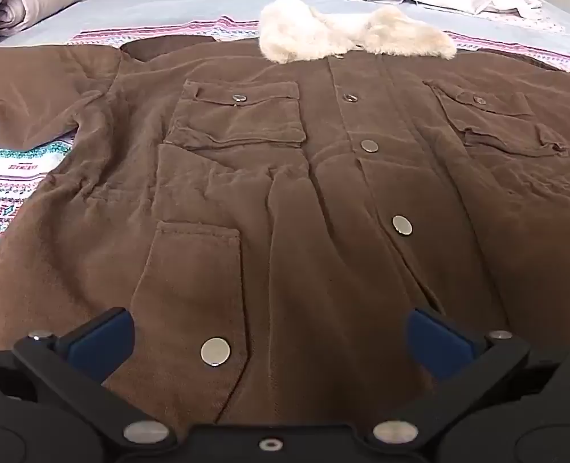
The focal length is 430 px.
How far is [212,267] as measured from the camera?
22.2 cm

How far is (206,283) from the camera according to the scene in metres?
0.22

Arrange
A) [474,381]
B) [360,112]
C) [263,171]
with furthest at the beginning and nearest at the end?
[360,112]
[263,171]
[474,381]

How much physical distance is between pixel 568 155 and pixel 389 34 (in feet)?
0.90

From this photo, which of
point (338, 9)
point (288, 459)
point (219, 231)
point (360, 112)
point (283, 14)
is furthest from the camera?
point (338, 9)

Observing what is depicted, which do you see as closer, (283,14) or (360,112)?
(360,112)

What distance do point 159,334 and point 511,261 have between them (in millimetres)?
194

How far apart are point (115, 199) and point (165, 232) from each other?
55 millimetres

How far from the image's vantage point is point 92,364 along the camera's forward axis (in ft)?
0.35

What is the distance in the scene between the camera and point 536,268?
21.3 cm

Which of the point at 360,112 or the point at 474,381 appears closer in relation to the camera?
the point at 474,381

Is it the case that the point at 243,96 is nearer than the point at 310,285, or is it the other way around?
the point at 310,285

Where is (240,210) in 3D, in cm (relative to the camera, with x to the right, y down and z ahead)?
(-2.7, -1.3, 25.6)

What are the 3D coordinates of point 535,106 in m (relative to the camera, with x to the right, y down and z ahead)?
(0.279, -0.133, 0.399)

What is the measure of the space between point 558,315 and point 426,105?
26.6 cm

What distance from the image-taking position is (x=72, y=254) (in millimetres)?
223

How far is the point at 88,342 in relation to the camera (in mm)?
105

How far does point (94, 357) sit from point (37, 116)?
34.4 centimetres

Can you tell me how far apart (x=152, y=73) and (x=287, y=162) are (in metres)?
0.23

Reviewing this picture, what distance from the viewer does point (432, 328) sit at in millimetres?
121

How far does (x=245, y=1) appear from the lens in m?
0.81

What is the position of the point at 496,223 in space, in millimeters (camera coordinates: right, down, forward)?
(133, -4, 246)

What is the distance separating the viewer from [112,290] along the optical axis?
210mm
